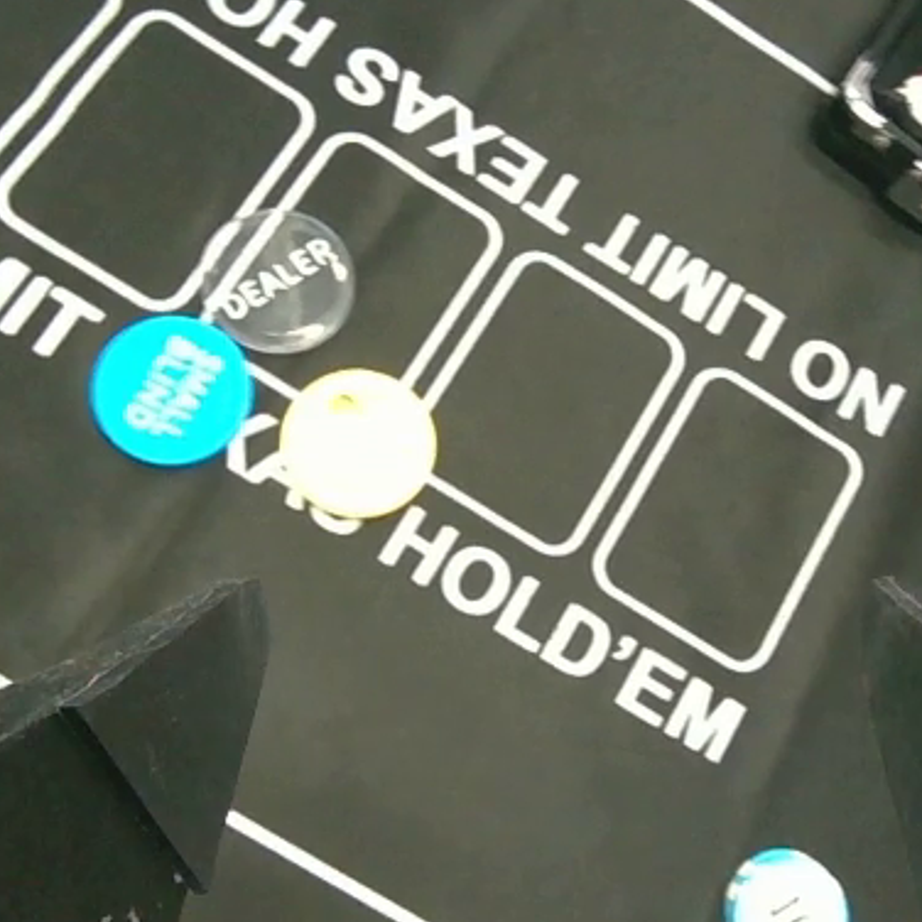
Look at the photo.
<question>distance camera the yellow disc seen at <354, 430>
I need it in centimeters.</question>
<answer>Approximately 36.1 cm.</answer>
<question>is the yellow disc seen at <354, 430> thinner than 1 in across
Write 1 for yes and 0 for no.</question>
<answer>0</answer>
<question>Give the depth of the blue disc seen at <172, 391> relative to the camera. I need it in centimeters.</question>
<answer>34.9 cm.</answer>
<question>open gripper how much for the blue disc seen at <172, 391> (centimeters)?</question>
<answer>Maybe 5.1 cm.</answer>
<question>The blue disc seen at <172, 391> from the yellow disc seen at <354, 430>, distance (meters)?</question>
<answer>About 0.060 m, straight-line.</answer>
